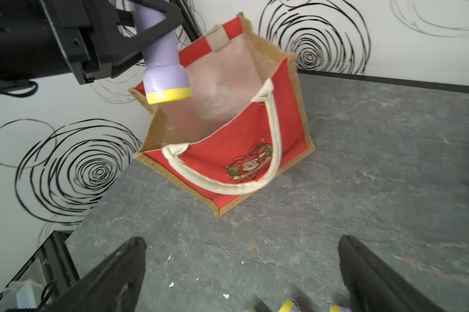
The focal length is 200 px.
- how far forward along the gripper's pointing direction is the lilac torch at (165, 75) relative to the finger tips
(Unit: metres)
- 0.142m
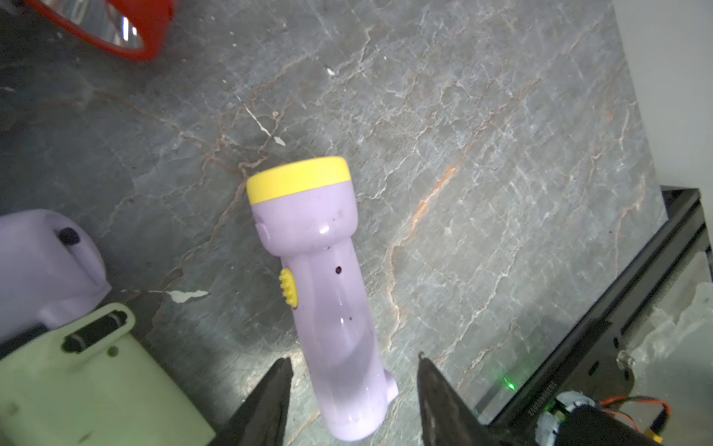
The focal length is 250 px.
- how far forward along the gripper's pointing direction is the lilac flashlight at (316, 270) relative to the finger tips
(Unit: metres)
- 0.024m
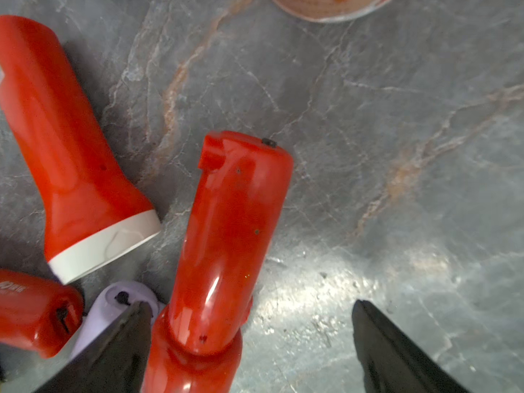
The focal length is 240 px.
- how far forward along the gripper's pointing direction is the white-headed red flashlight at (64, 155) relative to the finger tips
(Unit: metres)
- 0.038m
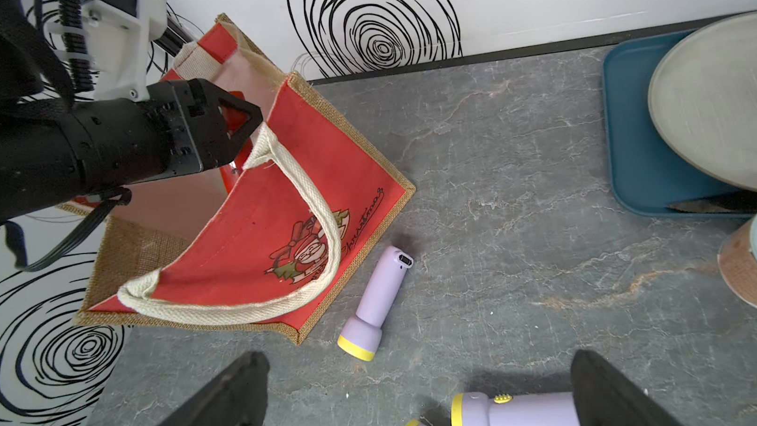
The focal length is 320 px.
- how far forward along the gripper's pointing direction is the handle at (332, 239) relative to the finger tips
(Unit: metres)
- 0.176m
